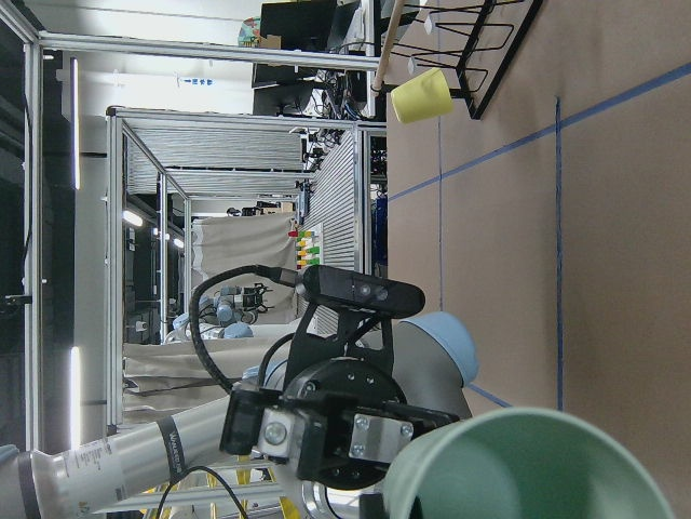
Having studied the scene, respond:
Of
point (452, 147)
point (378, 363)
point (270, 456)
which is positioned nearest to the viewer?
point (270, 456)

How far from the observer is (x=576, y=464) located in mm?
194

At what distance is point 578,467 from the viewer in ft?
0.639

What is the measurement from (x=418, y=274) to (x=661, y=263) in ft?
2.327

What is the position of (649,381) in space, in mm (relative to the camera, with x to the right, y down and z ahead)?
(304, 124, 501)

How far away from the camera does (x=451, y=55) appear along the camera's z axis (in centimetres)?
96.7

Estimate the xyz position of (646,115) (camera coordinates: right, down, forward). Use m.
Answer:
(0.301, -0.143, 0.501)

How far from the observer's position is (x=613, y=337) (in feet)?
1.803

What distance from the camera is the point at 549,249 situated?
0.668m

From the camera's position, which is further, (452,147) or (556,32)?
(452,147)

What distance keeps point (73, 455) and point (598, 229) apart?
612 millimetres

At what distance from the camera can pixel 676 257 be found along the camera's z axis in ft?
1.533

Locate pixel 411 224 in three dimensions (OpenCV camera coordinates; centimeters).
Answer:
(15.9, -8.2, 121.9)

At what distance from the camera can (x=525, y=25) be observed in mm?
700

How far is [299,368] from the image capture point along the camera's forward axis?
1.039 feet

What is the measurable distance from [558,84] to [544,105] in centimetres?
3.5

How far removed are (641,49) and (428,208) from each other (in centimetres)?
62.5

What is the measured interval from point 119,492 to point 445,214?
0.747 metres

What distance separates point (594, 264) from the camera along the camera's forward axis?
580mm

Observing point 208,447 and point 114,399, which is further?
point 114,399

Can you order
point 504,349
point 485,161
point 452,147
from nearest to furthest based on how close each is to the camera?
1. point 504,349
2. point 485,161
3. point 452,147

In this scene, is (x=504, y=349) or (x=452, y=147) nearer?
(x=504, y=349)

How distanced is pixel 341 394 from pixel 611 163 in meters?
0.450
